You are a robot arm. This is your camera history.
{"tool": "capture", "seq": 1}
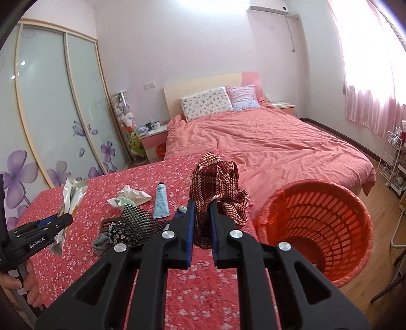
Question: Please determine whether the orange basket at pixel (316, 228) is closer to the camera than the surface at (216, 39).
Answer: Yes.

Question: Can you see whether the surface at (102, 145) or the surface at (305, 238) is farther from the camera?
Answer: The surface at (102, 145).

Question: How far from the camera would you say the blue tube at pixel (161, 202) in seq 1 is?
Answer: 35.5 cm.

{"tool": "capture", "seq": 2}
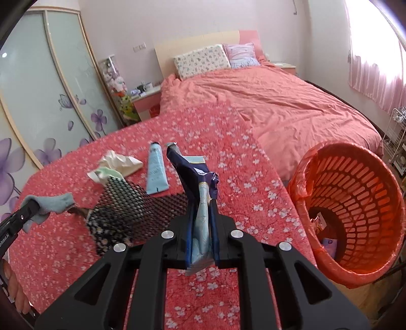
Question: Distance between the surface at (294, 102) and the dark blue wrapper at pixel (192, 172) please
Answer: 105.1 cm.

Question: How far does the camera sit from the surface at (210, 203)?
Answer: 11.1 cm.

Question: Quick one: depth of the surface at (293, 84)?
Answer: 112.2 cm.

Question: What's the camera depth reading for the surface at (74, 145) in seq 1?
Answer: 118.0 cm.

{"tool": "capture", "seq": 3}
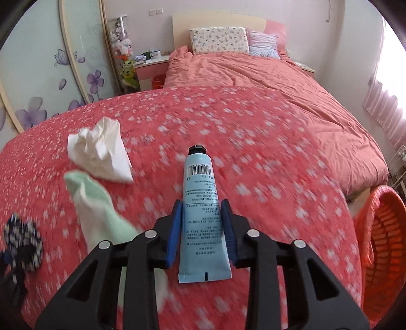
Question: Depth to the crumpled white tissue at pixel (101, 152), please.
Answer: 12.6 cm.

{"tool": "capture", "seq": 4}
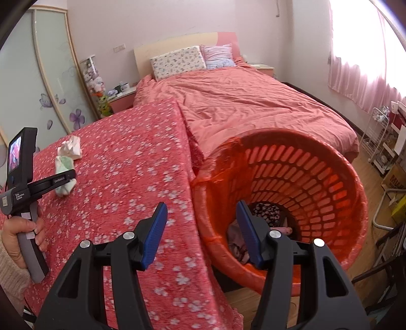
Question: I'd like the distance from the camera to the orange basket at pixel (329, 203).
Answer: 22.8 cm.

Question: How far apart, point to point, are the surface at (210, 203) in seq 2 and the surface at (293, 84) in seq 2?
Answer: 152.7 cm.

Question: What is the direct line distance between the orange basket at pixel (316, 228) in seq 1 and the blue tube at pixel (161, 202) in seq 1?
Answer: 45.7 cm.

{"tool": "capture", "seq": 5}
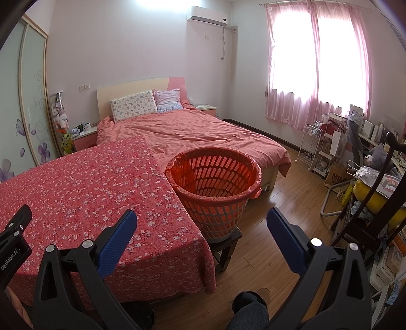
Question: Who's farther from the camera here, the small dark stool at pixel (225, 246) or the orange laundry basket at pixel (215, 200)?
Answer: The small dark stool.

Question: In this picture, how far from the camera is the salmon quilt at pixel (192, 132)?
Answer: 146.7 cm.

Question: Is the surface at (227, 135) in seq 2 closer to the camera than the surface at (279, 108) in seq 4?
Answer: Yes.

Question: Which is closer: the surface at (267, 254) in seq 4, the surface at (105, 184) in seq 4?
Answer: The surface at (267, 254) in seq 4.

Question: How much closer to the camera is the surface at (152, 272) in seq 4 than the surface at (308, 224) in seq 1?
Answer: 24.7 cm.

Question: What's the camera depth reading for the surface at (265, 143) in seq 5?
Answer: 122.3 cm.

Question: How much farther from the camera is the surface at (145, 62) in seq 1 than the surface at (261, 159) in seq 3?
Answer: 165.2 cm.

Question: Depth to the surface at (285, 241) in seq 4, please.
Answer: 6.7 cm.

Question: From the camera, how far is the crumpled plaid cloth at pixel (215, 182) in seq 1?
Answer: 12.6 cm.

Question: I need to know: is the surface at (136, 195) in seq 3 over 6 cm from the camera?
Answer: Yes.

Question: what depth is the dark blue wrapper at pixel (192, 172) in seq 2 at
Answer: 12.0 cm.

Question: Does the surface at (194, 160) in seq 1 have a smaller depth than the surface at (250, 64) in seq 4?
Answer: Yes.

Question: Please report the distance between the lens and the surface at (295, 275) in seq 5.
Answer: 67.6 cm.

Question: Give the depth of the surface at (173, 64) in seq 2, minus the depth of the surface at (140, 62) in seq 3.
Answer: 31.3 cm.

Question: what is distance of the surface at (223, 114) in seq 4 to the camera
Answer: 83.4 cm.

